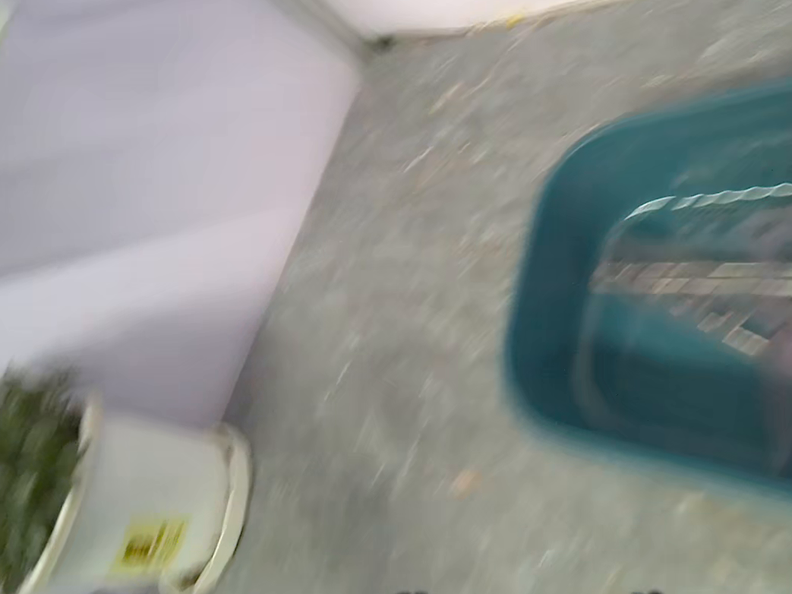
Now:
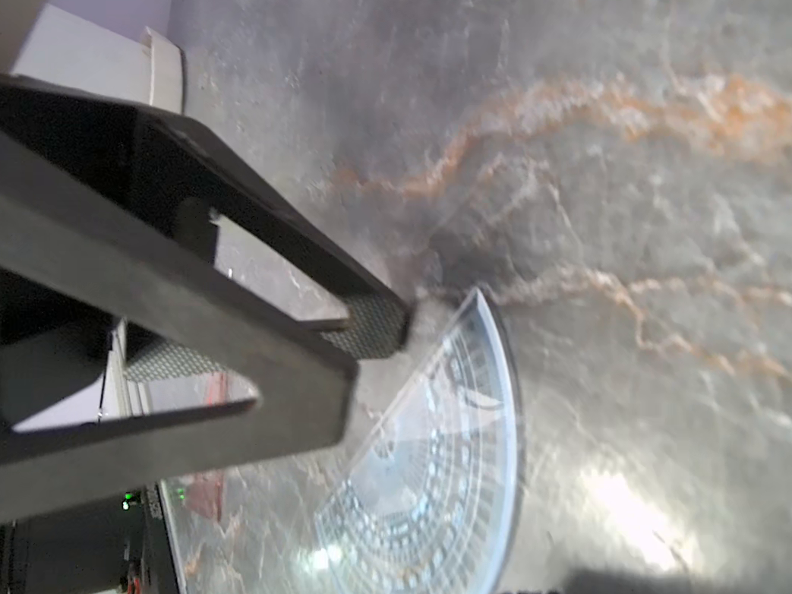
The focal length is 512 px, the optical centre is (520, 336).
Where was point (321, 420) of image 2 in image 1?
out of view
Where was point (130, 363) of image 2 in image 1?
out of view
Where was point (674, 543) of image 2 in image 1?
out of view
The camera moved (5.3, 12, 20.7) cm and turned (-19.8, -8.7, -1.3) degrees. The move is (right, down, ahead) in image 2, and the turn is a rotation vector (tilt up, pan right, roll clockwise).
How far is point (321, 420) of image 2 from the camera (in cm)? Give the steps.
Match in image 1: out of view, so can't triangulate
Depth by eye ~ 9.5 cm
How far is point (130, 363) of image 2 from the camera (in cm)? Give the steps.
Match in image 1: out of view, so can't triangulate
Depth by eye ~ 13.2 cm
